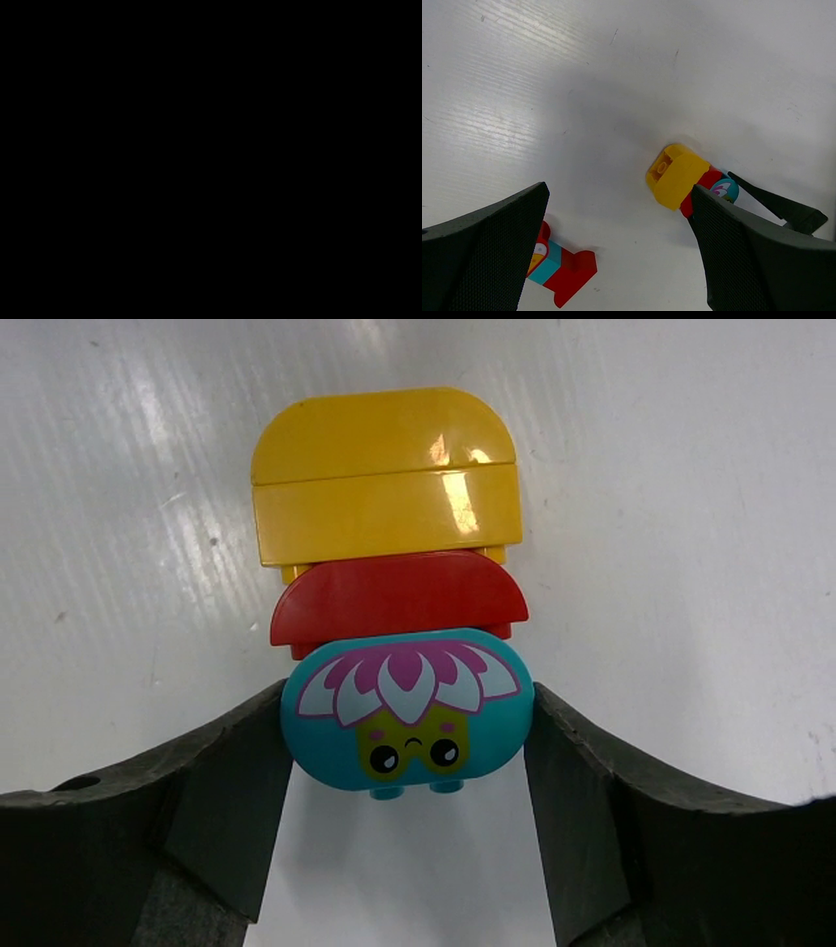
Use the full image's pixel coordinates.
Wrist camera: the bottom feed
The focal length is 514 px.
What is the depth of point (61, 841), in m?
0.053
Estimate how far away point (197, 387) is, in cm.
14.8
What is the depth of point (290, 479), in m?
0.118
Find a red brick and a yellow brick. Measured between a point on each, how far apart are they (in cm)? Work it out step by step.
Red brick: pixel (398, 600), depth ≈ 12.3 cm
Yellow brick: pixel (387, 470), depth ≈ 11.9 cm
Difference across the image ≈ 3.0 cm
Depth difference = 12.3 - 11.9 = 0.4 cm
Total distance = sqrt(difference across the image^2 + depth difference^2) = sqrt(3.0^2 + 0.4^2) = 3.0 cm
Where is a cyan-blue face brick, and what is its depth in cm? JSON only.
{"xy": [418, 692], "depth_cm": 12.2}
